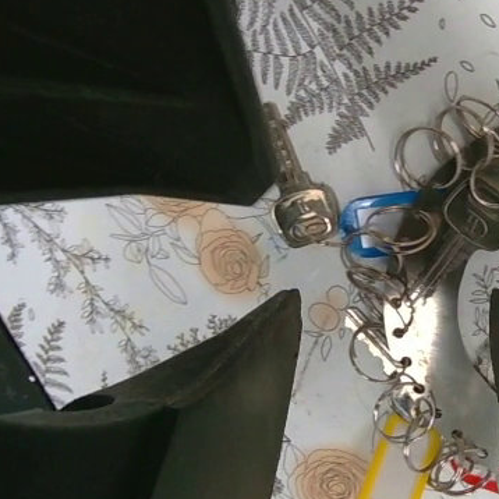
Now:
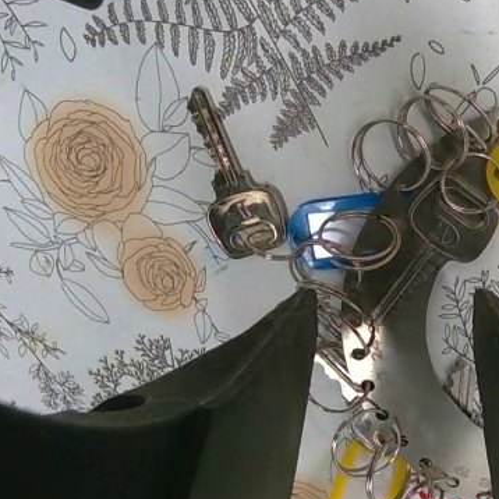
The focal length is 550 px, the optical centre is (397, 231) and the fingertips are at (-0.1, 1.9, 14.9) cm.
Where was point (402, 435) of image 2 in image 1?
[436, 408]
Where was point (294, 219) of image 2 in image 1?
[344, 213]
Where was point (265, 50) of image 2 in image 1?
[323, 71]
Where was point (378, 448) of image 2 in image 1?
[414, 419]
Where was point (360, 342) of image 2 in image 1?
[401, 322]
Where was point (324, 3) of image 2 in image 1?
[372, 31]
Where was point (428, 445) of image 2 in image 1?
[460, 418]
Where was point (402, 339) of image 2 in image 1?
[437, 320]
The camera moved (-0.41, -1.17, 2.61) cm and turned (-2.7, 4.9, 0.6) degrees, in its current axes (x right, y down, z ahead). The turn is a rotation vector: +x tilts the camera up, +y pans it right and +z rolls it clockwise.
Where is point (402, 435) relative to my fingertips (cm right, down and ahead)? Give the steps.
Same point in image 1: (436, 408)
Lens distortion: small
With the camera's turn undone = (436, 408) rotated by (2.7, -4.9, -0.6) degrees = (390, 379)
Disparity in y = 379 − 435 = -56 px
Pixels from centre = 379 − 231 = 148 px
Depth = (focal length × move down − pixels from centre × move ahead) / disparity = (550 × (-1.17) − 148 × 2.61) / (-56) = (-643.5 − 386.28) / (-56) = -1029.78 / (-56) = 18.4 cm
Right of the camera = (x − centre x) × depth / focal length = (402 − 397) × 18.4 / 550 = 0.2 cm
Down from the camera = (y − centre y) × depth / focal length = (435 − 231) × 18.4 / 550 = 6.8 cm
Offset = (right, down, depth) − fingertips = (0.2, 6.8, 18.4) − (-0.1, 1.9, 14.9) = (0.3, 4.9, 3.5) cm
Would the fingertips close on that exact spot? no
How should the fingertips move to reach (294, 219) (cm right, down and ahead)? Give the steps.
Same point in image 1: (344, 213)
Lens distortion: small
With the camera's turn undone = (344, 213) rotated by (2.7, -4.9, -0.6) degrees = (295, 187)
Disparity in y = 187 − 219 = -32 px
Pixels from centre = 187 − 231 = -44 px
Depth = (focal length × move down − pixels from centre × move ahead) / disparity = (550 × (-1.17) − (-44) × 2.61) / (-32) = (-643.5 − (-114.84)) / (-32) = -528.66 / (-32) = 16.5 cm
Right of the camera = (x − centre x) × depth / focal length = (294 − 397) × 16.5 / 550 = -3.1 cm
Down from the camera = (y − centre y) × depth / focal length = (219 − 231) × 16.5 / 550 = -0.4 cm
Offset = (right, down, depth) − fingertips = (-3.1, -0.4, 16.5) − (-0.1, 1.9, 14.9) = (-3.0, -2.3, 1.6) cm
Would the fingertips close on that exact spot? no
